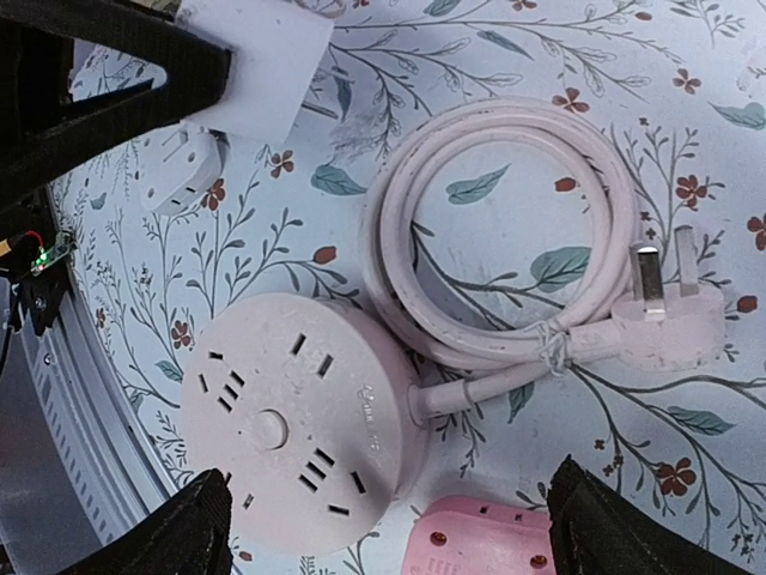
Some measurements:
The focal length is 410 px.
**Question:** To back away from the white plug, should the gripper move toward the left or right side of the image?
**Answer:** Right

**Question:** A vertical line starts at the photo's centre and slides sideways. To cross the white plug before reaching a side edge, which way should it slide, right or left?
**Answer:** Left

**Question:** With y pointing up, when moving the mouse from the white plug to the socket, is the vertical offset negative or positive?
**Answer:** Negative

